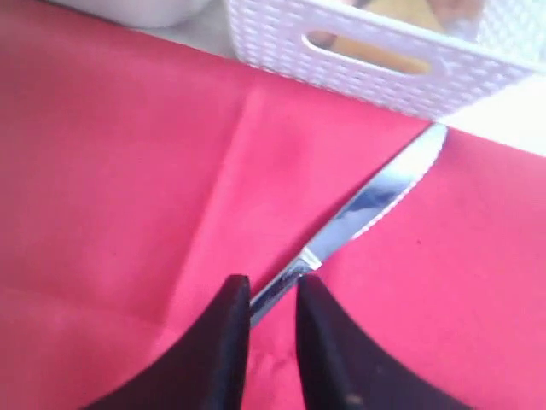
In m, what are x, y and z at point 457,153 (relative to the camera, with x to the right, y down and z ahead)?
(0.098, -0.018, 0.221)

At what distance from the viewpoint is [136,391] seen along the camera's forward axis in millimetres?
64

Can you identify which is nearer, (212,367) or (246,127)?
(212,367)

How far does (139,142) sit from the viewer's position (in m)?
0.21

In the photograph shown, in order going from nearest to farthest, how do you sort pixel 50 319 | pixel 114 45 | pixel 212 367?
pixel 212 367, pixel 50 319, pixel 114 45

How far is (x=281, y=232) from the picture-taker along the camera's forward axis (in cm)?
20.8

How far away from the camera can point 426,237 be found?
0.695 feet

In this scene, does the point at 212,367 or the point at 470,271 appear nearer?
the point at 212,367

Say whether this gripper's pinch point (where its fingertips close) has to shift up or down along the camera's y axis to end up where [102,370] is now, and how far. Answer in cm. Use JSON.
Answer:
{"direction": "down", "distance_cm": 4.9}

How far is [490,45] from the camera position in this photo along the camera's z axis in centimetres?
24.0

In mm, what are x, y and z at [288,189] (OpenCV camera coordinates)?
(9, 0, 212)

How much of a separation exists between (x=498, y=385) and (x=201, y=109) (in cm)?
19.6

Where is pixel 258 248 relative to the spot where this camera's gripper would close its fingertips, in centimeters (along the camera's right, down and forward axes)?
(-0.8, -0.4, 8.6)

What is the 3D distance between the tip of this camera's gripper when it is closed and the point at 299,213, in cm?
9.3

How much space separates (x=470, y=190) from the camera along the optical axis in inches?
8.59

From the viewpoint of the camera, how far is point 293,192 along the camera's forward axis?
21.2 cm

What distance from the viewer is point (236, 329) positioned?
0.327 ft

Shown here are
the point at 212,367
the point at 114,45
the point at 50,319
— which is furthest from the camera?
the point at 114,45

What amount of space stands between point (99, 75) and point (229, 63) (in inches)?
2.61

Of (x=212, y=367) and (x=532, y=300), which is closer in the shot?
(x=212, y=367)

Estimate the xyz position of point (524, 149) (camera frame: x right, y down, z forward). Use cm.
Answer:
(13.7, -2.1, 23.0)

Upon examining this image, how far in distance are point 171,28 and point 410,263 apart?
0.575ft

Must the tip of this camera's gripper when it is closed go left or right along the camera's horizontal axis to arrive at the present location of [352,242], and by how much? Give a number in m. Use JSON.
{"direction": "right", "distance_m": 0.039}

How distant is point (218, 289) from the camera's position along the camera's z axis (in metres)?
0.20

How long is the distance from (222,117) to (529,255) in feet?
0.56

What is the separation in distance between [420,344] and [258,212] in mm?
99

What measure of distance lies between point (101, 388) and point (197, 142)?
12.2 centimetres
